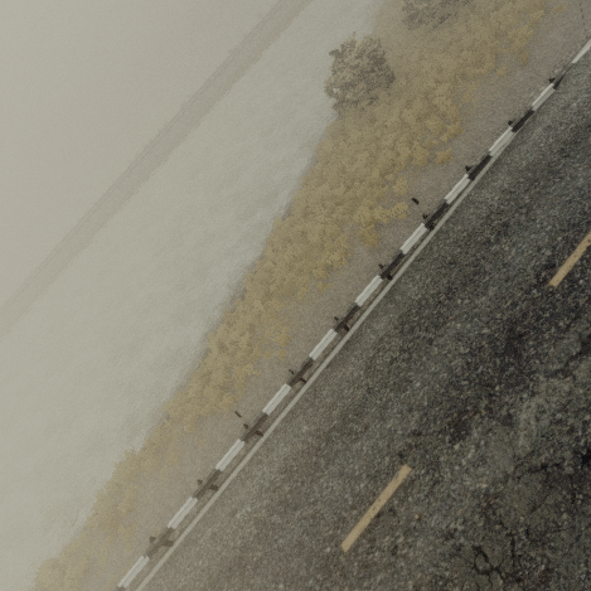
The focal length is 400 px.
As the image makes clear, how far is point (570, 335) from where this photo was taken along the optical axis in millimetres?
9012

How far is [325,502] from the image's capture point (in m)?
10.1

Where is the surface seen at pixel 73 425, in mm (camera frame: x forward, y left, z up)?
(20119, 11248, -6462)

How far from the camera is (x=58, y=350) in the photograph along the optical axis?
26545 mm

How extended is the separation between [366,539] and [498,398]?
4063mm

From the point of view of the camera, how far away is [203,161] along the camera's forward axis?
2886 cm

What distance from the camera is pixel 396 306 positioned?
11.8 meters

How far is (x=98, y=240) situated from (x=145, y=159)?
8.54 m

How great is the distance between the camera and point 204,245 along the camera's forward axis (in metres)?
21.9

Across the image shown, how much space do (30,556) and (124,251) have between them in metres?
18.8

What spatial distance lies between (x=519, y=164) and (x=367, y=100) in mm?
8698

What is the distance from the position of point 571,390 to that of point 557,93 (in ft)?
30.3

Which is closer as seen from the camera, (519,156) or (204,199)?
(519,156)

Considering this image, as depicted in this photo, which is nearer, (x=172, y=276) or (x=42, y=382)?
(x=172, y=276)

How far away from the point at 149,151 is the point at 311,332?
29989 millimetres

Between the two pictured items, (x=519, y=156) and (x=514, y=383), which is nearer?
(x=514, y=383)

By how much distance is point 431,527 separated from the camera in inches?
343

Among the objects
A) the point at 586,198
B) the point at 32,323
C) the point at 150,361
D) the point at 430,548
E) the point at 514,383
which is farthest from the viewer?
the point at 32,323

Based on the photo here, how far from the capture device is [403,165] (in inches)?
578

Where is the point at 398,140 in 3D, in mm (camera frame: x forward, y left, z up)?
(16035, -4073, 6267)

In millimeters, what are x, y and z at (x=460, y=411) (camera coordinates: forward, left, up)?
(9457, -3518, -2446)

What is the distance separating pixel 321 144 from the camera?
726 inches

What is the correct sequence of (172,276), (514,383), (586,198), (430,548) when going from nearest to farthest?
1. (430,548)
2. (514,383)
3. (586,198)
4. (172,276)
